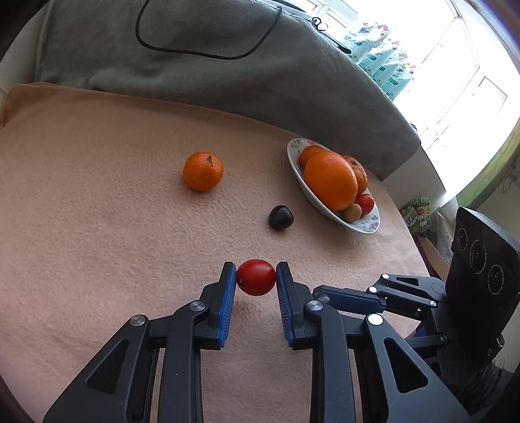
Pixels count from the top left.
1. Work out how far the grey blanket at column 211, row 75 is from the camera's viewpoint.
A: 31 cm B: 20 cm
B
2. How far from the camera would you say the pink cloth at column 97, row 195 is?
A: 5 cm B: 12 cm C: 8 cm D: 4 cm
B
3. Quick check: width of the mandarin at column 203, row 171? A rough figure will do.
4 cm.
